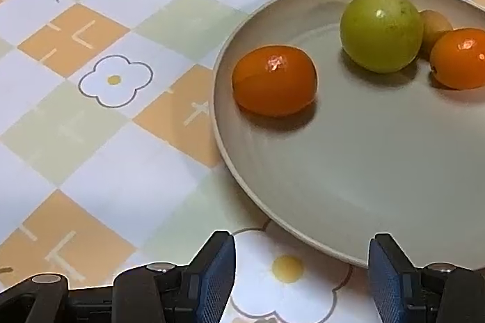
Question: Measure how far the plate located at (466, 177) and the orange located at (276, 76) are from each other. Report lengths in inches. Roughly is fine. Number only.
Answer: 4

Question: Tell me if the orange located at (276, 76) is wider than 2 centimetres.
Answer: yes

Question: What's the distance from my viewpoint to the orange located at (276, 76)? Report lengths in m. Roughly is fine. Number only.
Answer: 0.25

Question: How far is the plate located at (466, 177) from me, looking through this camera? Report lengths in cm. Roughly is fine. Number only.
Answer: 26

